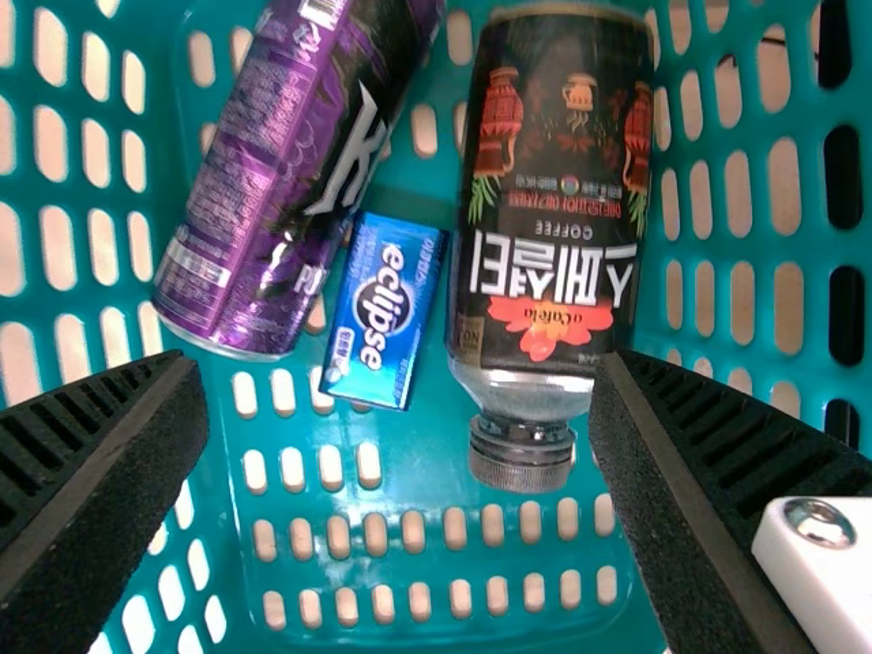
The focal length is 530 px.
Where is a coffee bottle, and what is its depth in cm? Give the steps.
Position in the image: (552, 205)
Edge pixels: (452, 237), (638, 257)
Size in the image = √((638 − 452)² + (257 − 237)²) = 187 px
Actual size ≈ 6.2 cm
Distance = focal length × actual size / size in the image = 530 × 6.2 / 187 = 17.6 cm
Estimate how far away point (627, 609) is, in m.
0.253
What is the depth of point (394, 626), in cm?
25.6
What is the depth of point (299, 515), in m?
0.249
